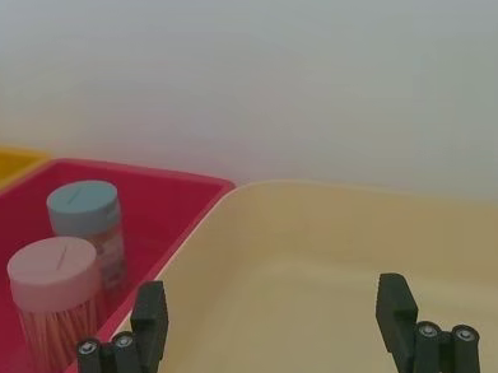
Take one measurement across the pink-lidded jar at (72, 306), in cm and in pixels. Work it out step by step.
Real span: about 4.5 cm
Edge pixels: (21, 316), (103, 301)
Span in pixels = sqrt((103 - 21)^2 + (316 - 301)^2) = 83 px
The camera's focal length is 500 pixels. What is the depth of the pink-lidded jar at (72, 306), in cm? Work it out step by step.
Distance from the camera = focal length * real span / span in pixels = 500 * 4.5 / 83 = 27.1 cm
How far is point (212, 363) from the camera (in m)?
0.334
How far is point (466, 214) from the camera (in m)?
0.370
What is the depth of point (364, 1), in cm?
34.9
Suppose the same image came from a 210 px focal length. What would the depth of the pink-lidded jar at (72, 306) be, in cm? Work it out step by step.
Distance from the camera = focal length * real span / span in pixels = 210 * 4.5 / 83 = 11.4 cm
